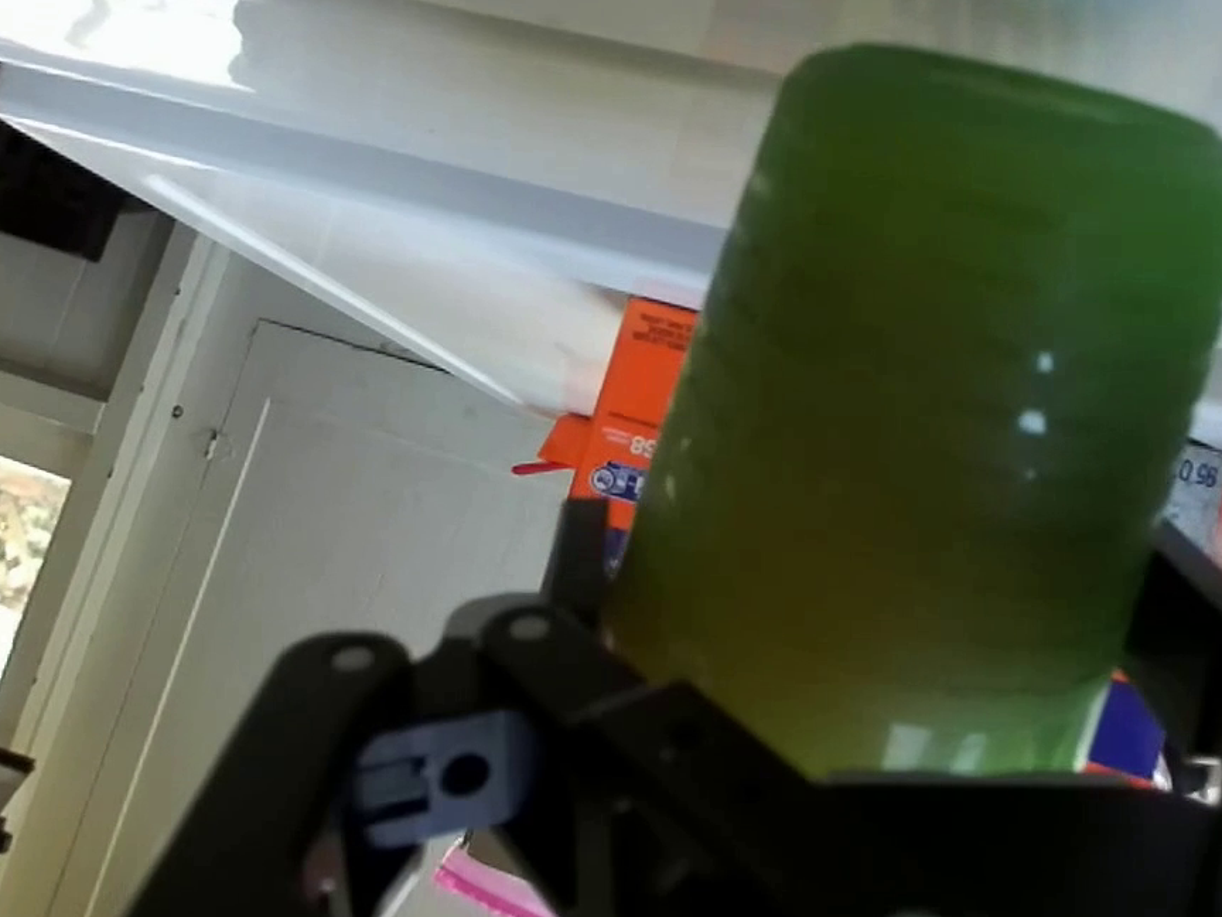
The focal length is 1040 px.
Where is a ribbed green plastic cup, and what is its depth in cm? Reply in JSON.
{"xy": [963, 312], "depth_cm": 11.7}
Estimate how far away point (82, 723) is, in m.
1.432
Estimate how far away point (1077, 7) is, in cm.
14.2
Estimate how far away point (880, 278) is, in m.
0.120
